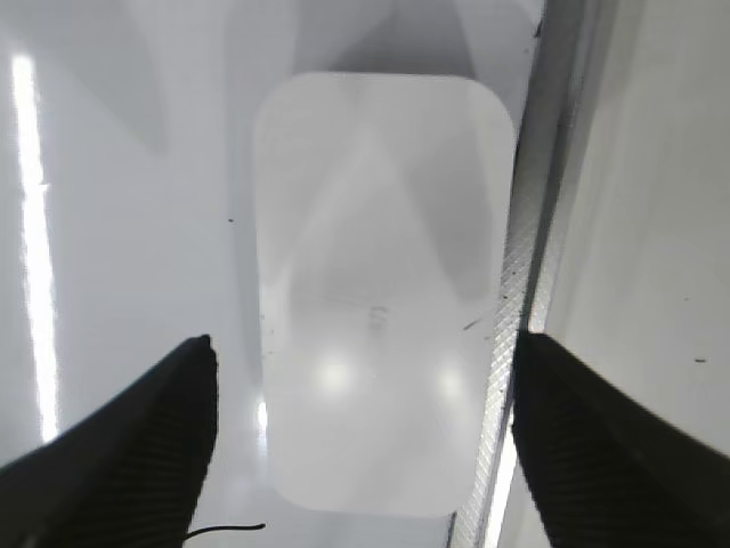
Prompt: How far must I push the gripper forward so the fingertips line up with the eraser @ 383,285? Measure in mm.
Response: Close to 20 mm.

